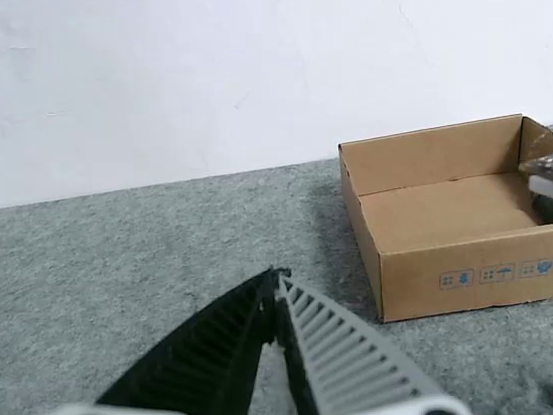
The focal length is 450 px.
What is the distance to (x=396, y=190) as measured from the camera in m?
0.39

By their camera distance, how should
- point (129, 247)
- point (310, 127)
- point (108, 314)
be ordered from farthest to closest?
1. point (310, 127)
2. point (129, 247)
3. point (108, 314)

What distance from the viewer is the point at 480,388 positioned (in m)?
0.22

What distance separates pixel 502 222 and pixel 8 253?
1.349 ft

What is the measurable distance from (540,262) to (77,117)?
1.336 ft

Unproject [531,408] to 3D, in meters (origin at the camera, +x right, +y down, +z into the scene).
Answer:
(0.119, 0.094, 0.208)

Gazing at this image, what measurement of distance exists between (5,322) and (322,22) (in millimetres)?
346

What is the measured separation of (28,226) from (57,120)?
0.346ft

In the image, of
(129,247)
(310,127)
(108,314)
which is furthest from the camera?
(310,127)

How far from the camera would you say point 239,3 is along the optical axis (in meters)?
0.40

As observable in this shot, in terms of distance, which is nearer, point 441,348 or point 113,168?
point 441,348

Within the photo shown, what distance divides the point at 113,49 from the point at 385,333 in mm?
336

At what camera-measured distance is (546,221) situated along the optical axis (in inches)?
12.49

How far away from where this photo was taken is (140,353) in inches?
11.27

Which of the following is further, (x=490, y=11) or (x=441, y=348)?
(x=490, y=11)

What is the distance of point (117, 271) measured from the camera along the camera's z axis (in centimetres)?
36.3

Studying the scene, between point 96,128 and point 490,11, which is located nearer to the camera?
point 490,11

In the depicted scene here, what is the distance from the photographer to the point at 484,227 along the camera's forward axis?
32.8 cm

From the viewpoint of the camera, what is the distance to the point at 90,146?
460 mm

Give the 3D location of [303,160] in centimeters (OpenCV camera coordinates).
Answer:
(2.8, -4.8, 46.8)

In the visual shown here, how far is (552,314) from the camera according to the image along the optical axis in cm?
25.0

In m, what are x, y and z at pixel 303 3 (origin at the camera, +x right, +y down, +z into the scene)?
(0.024, -0.176, 0.395)

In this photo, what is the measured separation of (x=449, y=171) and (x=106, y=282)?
0.29 metres
